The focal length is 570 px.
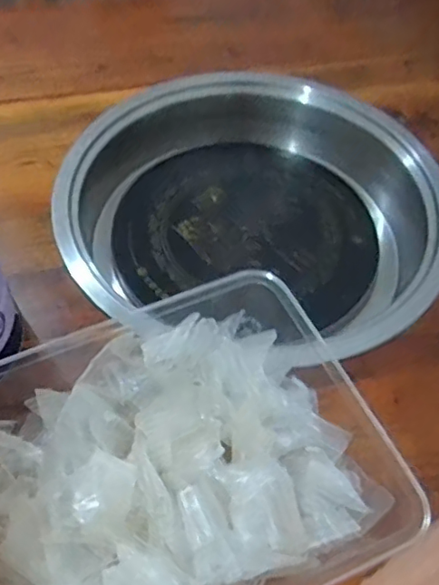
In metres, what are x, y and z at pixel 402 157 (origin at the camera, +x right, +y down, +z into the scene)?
(0.194, -0.139, 0.665)

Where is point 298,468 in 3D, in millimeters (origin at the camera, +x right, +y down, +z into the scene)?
(57, 128, 407)

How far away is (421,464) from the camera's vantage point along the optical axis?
450 millimetres

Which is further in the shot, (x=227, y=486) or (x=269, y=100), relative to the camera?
(x=269, y=100)

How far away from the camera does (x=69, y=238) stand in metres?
0.552

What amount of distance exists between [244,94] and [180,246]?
218 mm

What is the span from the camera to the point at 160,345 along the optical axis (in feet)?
1.420

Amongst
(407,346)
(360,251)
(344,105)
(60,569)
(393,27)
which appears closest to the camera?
(60,569)

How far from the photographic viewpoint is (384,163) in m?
0.697

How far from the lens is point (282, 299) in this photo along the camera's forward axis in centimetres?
46.9

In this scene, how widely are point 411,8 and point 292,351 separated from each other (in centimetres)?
66.3

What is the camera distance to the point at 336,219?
2.143ft

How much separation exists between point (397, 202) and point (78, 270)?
0.382 metres

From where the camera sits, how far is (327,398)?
0.461 m

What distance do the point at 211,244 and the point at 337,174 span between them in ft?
0.636

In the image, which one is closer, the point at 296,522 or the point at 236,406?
the point at 296,522

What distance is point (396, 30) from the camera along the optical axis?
0.949m

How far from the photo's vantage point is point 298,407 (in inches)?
16.55

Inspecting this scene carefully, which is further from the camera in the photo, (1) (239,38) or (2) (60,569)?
(1) (239,38)

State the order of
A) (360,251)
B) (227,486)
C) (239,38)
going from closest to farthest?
(227,486), (360,251), (239,38)

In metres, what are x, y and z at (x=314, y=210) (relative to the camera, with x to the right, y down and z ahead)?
(0.101, -0.084, 0.659)

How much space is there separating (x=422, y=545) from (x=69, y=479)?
0.236 meters

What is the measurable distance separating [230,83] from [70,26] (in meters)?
0.237
